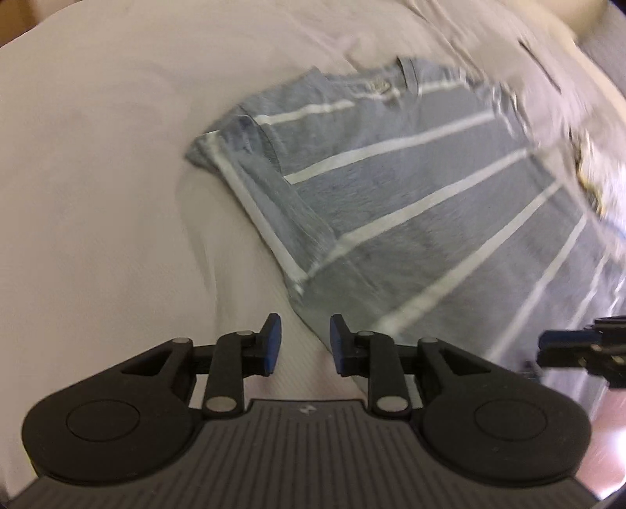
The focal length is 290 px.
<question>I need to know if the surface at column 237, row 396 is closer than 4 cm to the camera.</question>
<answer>No</answer>
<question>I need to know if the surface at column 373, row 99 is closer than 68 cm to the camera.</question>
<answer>Yes</answer>
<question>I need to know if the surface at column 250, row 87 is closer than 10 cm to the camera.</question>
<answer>No</answer>
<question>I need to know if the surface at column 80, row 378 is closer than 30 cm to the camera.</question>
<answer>Yes</answer>
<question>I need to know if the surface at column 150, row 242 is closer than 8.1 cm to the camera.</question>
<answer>No</answer>
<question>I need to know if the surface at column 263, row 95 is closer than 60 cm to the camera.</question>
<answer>Yes</answer>
